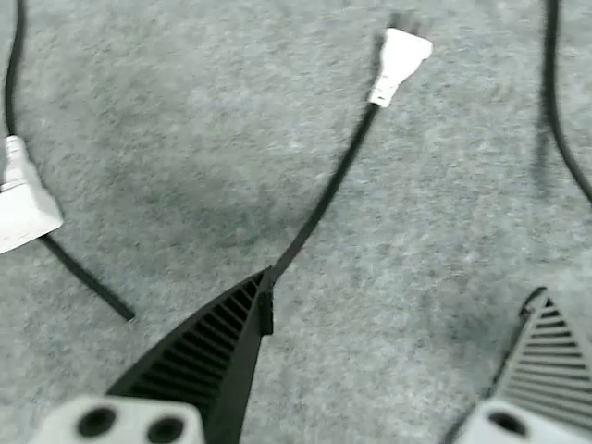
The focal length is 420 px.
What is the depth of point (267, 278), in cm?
12.6
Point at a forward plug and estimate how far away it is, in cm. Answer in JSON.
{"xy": [400, 56], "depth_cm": 21.3}
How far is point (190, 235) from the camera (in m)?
0.231
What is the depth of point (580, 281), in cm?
18.9
